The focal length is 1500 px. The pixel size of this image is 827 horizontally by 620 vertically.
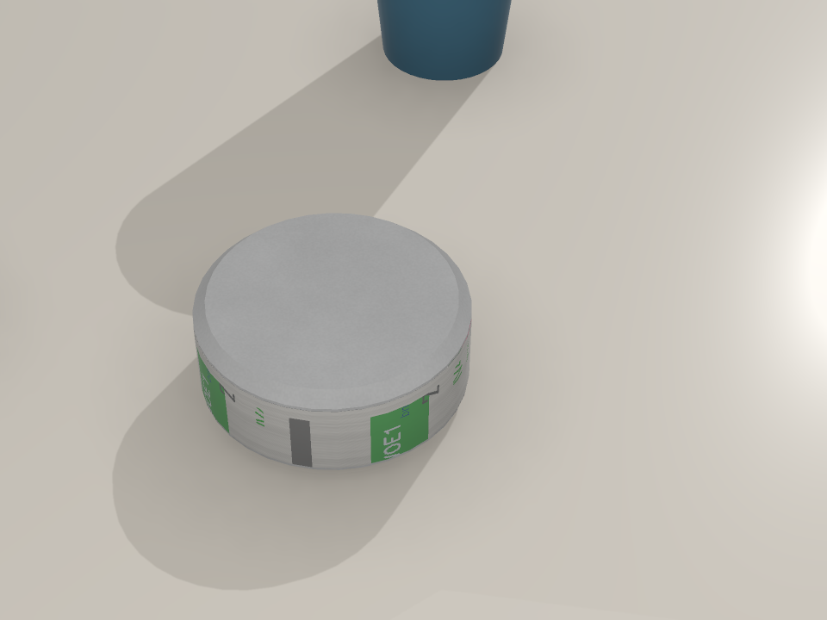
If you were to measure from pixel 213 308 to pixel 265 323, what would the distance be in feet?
0.057

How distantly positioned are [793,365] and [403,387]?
13.6 centimetres

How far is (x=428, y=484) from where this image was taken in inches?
17.65

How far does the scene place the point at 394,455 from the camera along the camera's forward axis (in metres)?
0.449

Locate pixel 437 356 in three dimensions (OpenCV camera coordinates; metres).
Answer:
(0.007, 0.014, 0.439)

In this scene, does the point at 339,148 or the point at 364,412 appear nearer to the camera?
the point at 364,412

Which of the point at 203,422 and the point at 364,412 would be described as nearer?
the point at 364,412

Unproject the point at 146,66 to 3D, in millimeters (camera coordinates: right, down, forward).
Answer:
(-107, -97, 599)

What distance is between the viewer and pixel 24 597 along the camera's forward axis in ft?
1.373

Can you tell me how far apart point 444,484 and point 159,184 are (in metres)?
0.172

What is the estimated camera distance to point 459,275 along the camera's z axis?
46.6 centimetres

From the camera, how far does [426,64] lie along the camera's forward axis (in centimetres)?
58.9

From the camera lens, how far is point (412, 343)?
0.441 meters

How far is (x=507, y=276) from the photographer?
1.684 ft

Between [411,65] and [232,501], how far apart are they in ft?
0.723

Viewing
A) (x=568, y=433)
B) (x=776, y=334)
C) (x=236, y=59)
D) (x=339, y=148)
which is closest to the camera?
(x=568, y=433)

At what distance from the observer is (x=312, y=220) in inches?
18.90

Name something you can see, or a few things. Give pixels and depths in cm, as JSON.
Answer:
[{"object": "can", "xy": [332, 340], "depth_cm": 44.2}]
